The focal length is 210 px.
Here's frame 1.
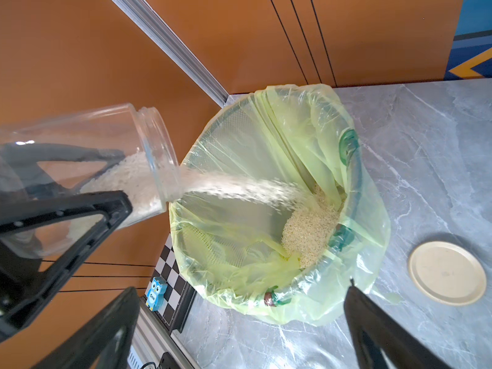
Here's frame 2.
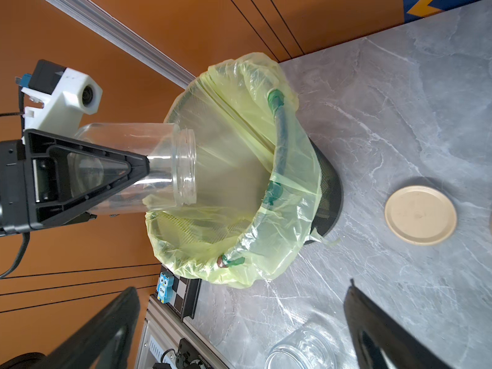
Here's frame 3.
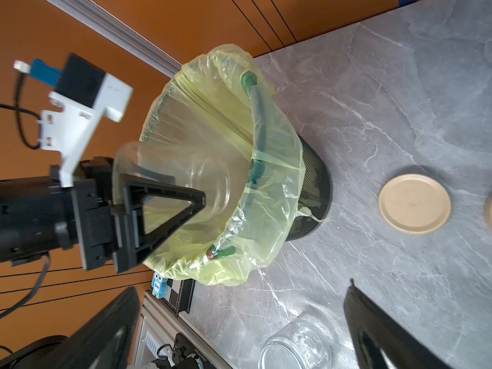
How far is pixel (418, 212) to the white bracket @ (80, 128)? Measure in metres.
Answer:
0.406
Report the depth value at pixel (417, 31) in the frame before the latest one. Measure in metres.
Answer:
0.364
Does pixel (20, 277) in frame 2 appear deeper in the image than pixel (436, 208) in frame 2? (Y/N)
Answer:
Y.
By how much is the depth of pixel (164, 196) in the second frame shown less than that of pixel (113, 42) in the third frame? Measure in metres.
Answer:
0.371
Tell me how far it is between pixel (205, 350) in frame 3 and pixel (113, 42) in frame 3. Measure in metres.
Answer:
0.813
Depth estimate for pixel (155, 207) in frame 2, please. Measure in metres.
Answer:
0.208
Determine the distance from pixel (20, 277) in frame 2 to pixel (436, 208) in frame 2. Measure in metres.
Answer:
0.847
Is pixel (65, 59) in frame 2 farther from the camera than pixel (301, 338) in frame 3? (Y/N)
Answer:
Y.
